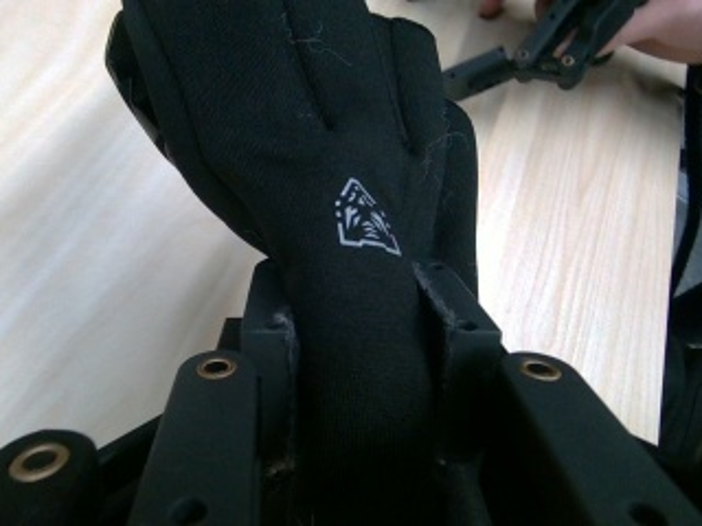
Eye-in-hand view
Input: Which is more close to camera, point <630, 224> or point <23, 222>?
Output: point <23, 222>
Input: If you measured from the camera, would point <180, 424> or point <176, 220> be closer?
Output: point <180, 424>
Input: Is point <455, 290> more than 20 cm from where the picture was taken? Reply YES or NO.
Output: NO
Input: Depth reading at point <349, 456> in centimetres?
Output: 7.8
Input: the depth at point <531, 419> in centimetres?
Output: 6.4
